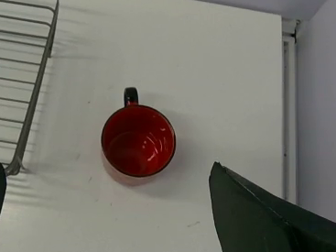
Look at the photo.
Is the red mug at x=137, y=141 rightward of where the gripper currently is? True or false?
true
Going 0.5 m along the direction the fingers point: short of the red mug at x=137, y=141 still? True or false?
false
